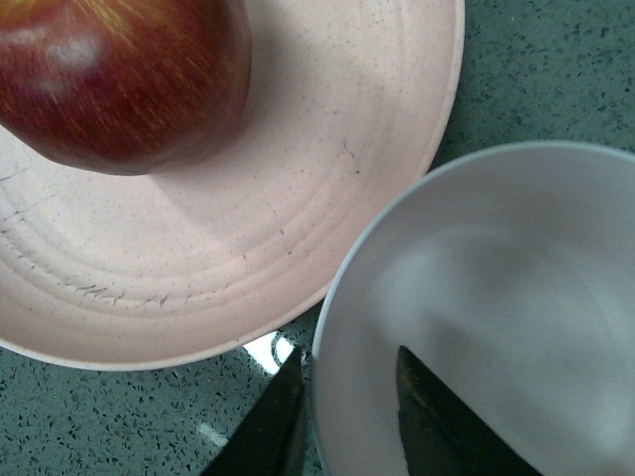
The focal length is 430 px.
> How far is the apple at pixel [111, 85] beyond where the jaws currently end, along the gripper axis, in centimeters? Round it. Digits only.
3
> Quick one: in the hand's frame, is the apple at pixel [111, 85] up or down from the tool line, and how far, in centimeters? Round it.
6 up
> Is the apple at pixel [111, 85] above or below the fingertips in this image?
above
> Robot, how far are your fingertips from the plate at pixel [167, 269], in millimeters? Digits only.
89
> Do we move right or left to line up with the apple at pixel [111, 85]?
left
